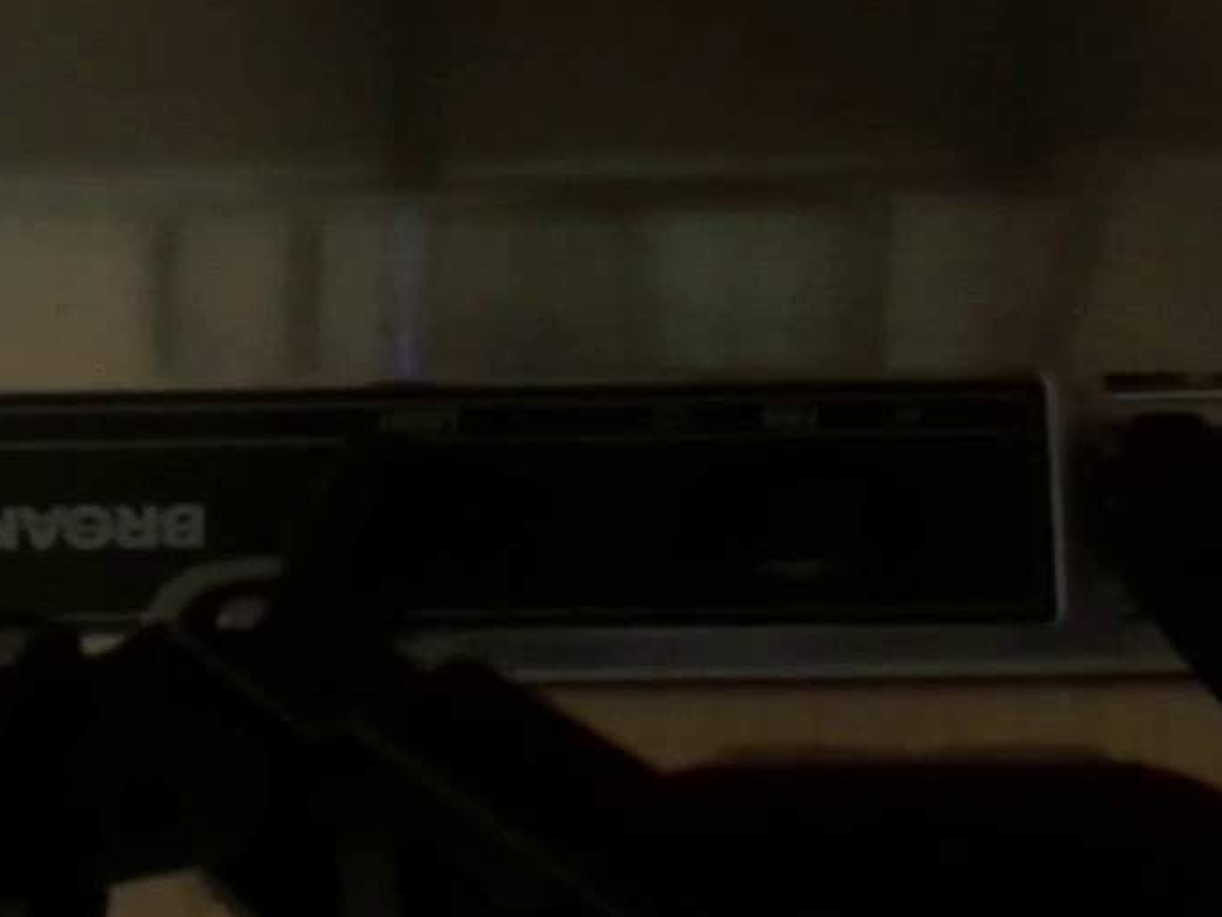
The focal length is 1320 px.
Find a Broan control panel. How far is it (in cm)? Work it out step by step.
Location: (561, 502)
Edges: (475, 388), (477, 625)
Span in pixels = sqrt((477 - 475)^2 + (625 - 388)^2) = 237 px
Real span: about 2.9 cm
Distance = focal length * real span / span in pixels = 1320 * 2.9 / 237 = 16.2 cm
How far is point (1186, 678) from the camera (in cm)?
16.2
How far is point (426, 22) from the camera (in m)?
0.16
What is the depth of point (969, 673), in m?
0.16
